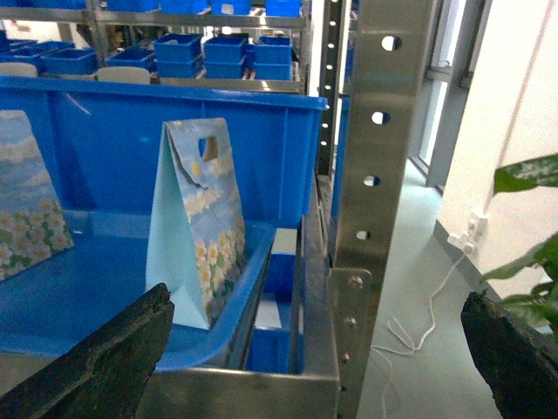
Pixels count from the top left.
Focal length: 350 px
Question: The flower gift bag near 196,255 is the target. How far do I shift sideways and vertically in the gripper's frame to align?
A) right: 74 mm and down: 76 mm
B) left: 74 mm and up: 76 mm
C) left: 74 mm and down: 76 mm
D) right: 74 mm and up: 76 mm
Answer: C) left: 74 mm and down: 76 mm

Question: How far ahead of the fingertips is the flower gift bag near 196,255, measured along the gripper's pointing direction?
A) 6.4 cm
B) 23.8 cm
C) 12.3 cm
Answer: C) 12.3 cm

